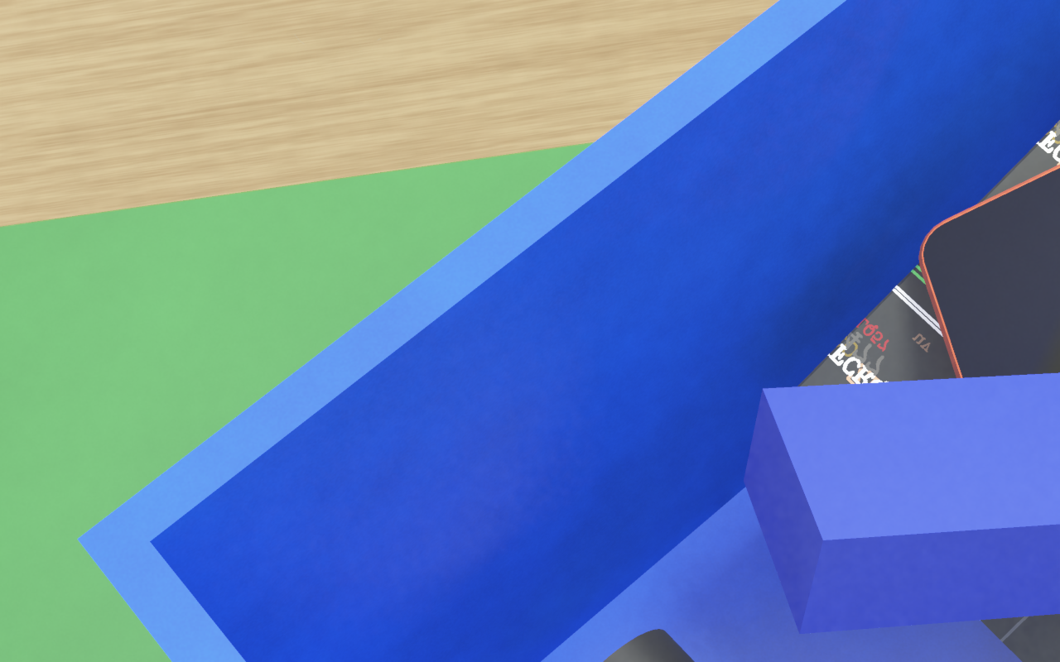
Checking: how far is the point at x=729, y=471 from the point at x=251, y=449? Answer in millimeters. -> 234 millimetres
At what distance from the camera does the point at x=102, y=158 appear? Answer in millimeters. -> 1195 millimetres
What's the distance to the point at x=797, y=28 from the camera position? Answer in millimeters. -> 410 millimetres
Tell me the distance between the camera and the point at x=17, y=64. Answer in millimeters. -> 1105 millimetres
